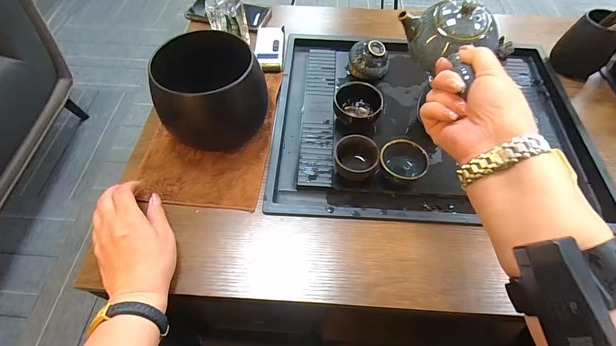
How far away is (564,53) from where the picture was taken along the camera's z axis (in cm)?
57.5

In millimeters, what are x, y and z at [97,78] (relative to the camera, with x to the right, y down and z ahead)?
(-875, -395, 1340)

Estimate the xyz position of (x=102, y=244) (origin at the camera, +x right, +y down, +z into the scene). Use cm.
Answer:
(-22.4, 7.7, 35.1)

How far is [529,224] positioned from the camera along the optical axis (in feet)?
0.750

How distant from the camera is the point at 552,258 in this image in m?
0.183

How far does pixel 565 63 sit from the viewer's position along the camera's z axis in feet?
1.920

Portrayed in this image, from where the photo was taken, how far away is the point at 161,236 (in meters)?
0.358

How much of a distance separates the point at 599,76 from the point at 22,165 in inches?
53.75

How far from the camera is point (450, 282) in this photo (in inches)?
14.70

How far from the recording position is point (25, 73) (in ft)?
3.133

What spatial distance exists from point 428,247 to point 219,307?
57.5 cm

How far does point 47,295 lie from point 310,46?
35.82 inches

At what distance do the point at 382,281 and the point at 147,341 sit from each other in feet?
0.814

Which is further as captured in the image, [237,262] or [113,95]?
[113,95]

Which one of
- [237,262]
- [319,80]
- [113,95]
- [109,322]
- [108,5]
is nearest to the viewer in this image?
[109,322]

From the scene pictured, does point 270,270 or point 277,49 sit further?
point 277,49

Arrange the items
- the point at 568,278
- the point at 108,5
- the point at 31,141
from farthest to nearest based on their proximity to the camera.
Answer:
the point at 108,5
the point at 31,141
the point at 568,278

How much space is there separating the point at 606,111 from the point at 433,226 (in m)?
0.413

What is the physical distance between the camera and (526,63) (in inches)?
23.78

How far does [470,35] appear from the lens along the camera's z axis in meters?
0.348

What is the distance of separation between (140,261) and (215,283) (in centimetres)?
8.3

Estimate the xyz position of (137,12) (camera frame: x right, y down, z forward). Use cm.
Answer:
(-92.1, -87.0, 174.3)

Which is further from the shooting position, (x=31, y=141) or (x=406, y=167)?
(x=31, y=141)
